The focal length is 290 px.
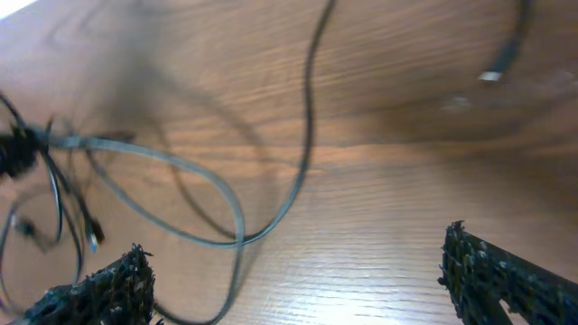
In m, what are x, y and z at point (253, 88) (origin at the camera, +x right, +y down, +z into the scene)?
(-0.033, -0.071, 0.290)

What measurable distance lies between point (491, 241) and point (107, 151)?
1.312 ft

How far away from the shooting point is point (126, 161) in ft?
1.121

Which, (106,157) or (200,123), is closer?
(200,123)

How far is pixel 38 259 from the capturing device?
0.373m

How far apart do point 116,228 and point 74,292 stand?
0.301 metres

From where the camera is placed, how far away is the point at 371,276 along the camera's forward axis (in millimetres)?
218

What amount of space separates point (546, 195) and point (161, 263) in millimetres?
325

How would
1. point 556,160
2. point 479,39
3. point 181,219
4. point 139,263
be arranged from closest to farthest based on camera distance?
point 139,263
point 556,160
point 479,39
point 181,219

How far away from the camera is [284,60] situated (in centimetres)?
28.2

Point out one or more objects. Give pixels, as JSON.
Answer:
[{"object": "strand", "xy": [307, 117]}]

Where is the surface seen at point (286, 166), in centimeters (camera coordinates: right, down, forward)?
(0.0, 0.5, 26.1)

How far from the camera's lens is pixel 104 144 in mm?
363

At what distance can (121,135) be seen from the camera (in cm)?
35.3

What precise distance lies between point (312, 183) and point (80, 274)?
300 millimetres

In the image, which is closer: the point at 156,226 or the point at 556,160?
the point at 556,160

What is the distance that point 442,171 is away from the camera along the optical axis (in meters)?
0.212

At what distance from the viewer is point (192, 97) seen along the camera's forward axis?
12.57 inches
